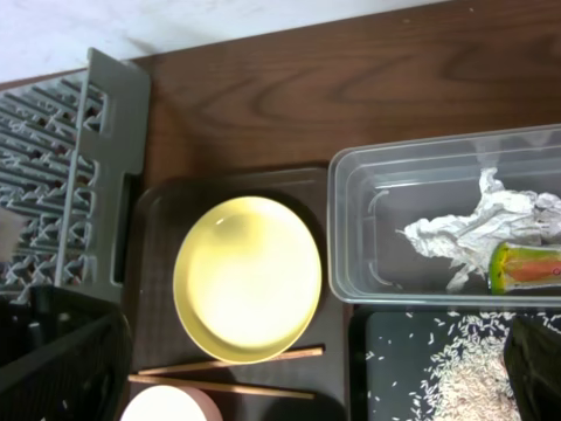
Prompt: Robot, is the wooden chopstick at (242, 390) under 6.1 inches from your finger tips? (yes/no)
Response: No.

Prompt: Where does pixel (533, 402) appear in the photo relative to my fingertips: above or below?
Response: Below.

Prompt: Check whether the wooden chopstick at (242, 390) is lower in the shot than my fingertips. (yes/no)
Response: Yes.

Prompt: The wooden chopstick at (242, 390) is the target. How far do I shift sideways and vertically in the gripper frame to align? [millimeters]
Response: Left: 80 millimeters / down: 285 millimeters.

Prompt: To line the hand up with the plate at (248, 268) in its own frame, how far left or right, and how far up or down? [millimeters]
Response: Left: 79 millimeters / down: 179 millimeters.

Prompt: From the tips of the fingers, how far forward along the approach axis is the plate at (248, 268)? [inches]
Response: Roughly 12.1 inches.

